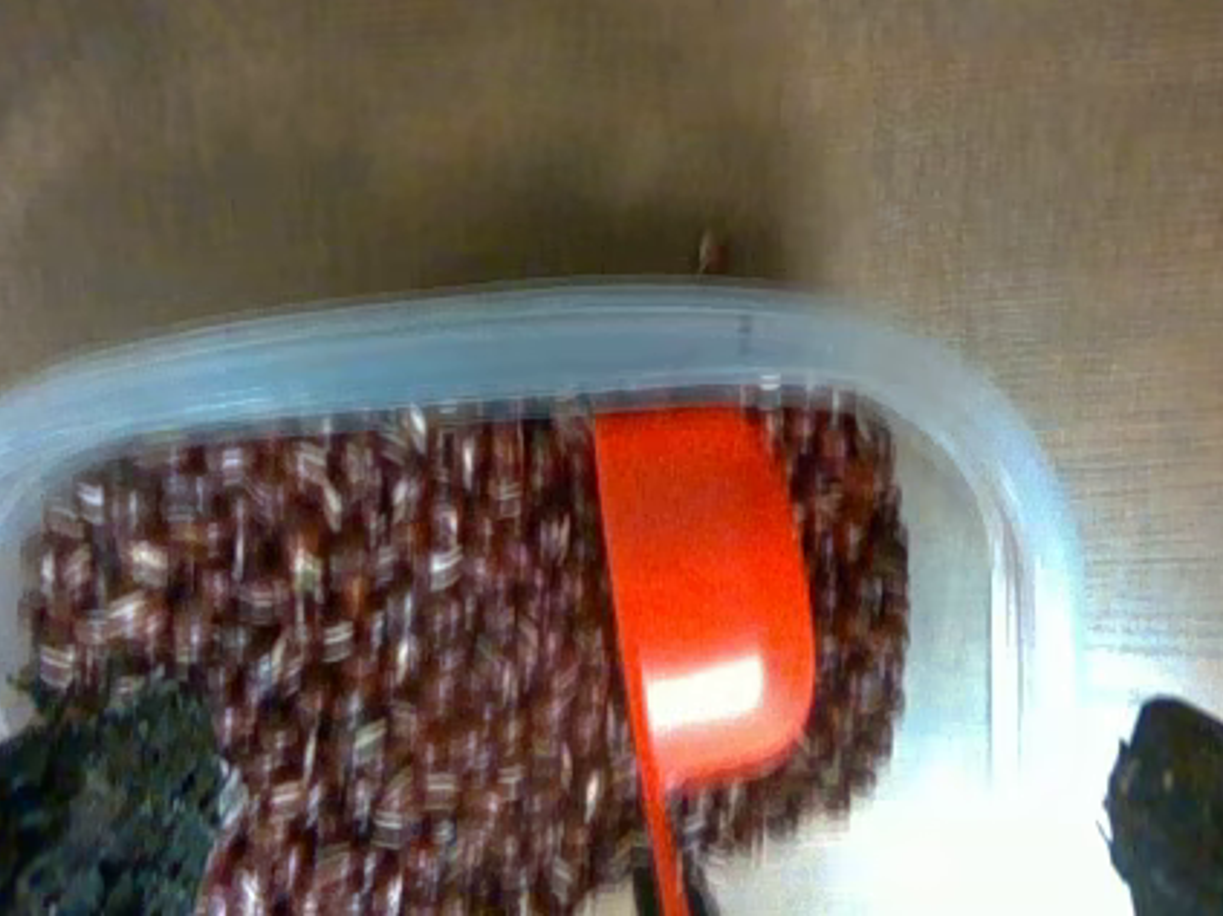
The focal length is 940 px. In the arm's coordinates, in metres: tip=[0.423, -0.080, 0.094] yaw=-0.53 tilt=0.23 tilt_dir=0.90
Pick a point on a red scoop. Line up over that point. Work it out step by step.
Red scoop: at (704, 585)
Going straight down, the gripper lands at: (671, 594)
Error right in the image ≈ 0.004 m
Error up in the image ≈ 0.001 m
Image right, in the arm's axes = (cos(yaw), sin(yaw)) = (cos(-0.53), sin(-0.53)) = (0.863, -0.506)
Image up, in the arm's axes = (-sin(yaw), cos(yaw)) = (0.506, 0.863)
Move = error right × image right + error up × image up = 0.004 × (0.863, -0.506) + 0.001 × (0.506, 0.863) = (0.004, -0.001) m
Target = tip + move = (0.423, -0.080) + (0.004, -0.001) = (0.427, -0.081) m
Distance to move = √(0.004² + (-0.001)²) = 0.004 m
Lined up before moving (within 0.02 m)? 0.004 < 0.02, so yes
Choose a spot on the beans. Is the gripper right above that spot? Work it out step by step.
Beans: at (342, 631)
Going straight down, the gripper lands at: (671, 594)
Error right in the image ≈ -0.050 m
Error up in the image ≈ -0.010 m
Image right, in the arm's axes = (cos(yaw), sin(yaw)) = (cos(-0.53), sin(-0.53)) = (0.863, -0.506)
Image up, in the arm's axes = (-sin(yaw), cos(yaw)) = (0.506, 0.863)
Move = error right × image right + error up × image up = -0.050 × (0.863, -0.506) + (-0.010) × (0.506, 0.863) = (-0.048, 0.017) m
Target = tip + move = (0.423, -0.080) + (-0.048, 0.017) = (0.375, -0.063) m
Distance to move = √((-0.048)² + 0.017²) = 0.051 m
Lined up (within 0.02 m)? 0.051 ≥ 0.02, so no
